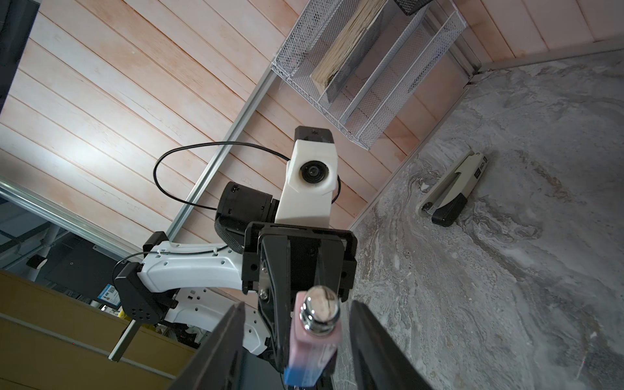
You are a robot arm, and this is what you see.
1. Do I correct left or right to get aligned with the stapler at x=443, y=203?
Right
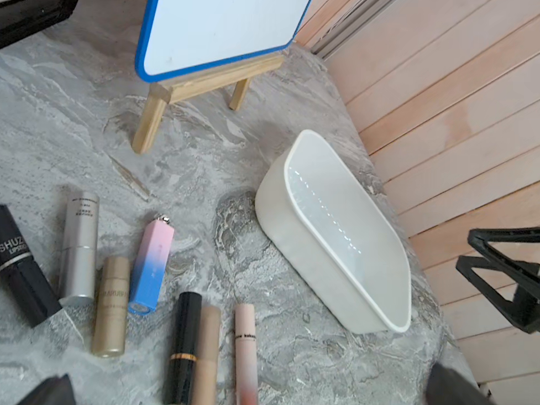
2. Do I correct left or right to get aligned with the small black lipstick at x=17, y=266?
Left
